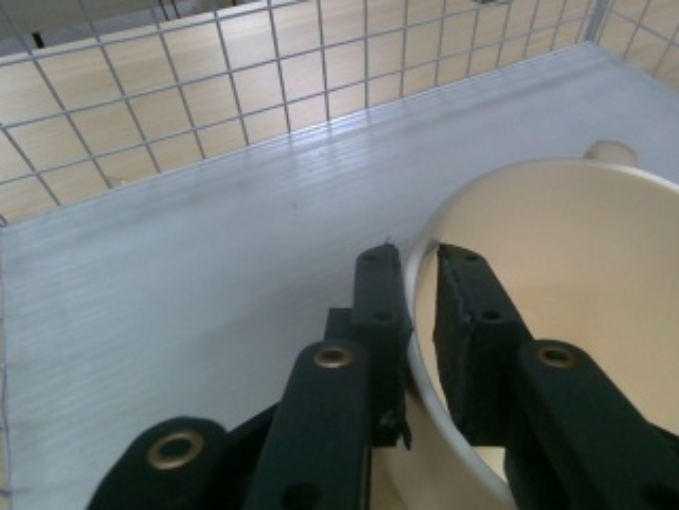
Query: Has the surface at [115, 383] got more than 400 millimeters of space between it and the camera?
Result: no
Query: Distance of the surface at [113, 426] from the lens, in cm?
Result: 17.0 centimeters from the camera.
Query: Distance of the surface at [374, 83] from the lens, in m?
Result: 0.320 meters, roughly.
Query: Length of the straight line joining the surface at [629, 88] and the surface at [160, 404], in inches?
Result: I get 12.9 inches.
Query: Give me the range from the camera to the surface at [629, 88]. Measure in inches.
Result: Looks like 11.4 inches.
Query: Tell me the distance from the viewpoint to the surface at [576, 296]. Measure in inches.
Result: Roughly 6.7 inches.
